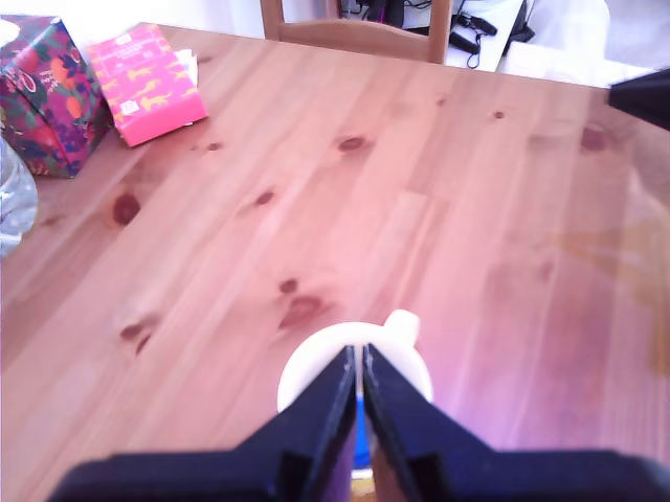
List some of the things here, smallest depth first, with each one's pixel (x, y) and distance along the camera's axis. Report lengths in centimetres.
white mug: [396, 339]; 27.1 cm
clear plastic bottle: [18, 189]; 44.2 cm
floral tissue box: [54, 113]; 46.1 cm
pink box: [149, 93]; 51.6 cm
wooden chair: [374, 38]; 80.8 cm

